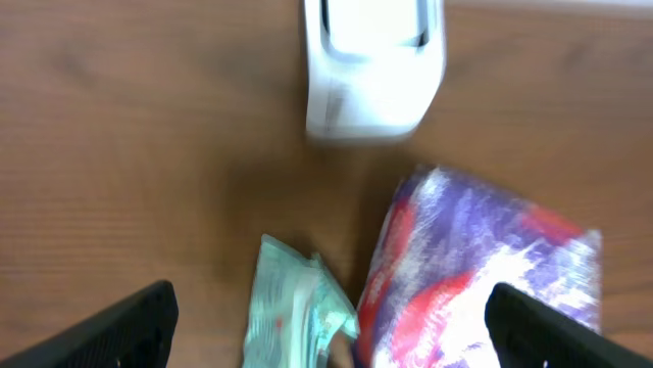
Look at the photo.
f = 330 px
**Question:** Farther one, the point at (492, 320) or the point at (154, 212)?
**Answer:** Probably the point at (154, 212).

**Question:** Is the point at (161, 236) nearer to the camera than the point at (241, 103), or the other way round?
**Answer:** That's the point at (161, 236).

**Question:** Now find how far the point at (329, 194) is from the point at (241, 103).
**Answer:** roughly 98 mm

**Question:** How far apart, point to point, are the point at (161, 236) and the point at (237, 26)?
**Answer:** About 182 mm, straight-line.

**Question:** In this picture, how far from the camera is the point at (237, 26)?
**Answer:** 279 mm, roughly.

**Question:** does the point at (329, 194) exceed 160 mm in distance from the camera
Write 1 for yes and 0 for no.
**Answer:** 1

